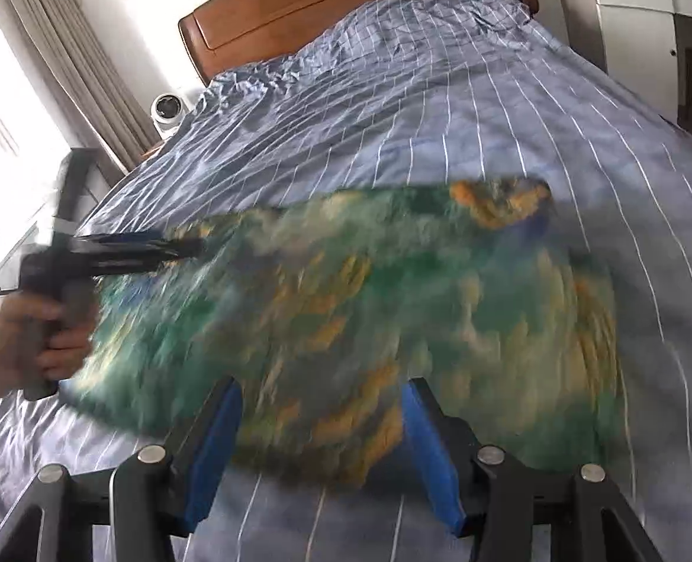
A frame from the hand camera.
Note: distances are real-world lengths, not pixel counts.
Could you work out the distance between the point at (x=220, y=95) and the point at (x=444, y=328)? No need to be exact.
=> 162 cm
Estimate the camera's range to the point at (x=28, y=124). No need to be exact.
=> 160 cm
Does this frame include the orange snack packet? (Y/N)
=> N
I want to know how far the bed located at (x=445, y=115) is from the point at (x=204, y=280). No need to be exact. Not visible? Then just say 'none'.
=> 48 cm
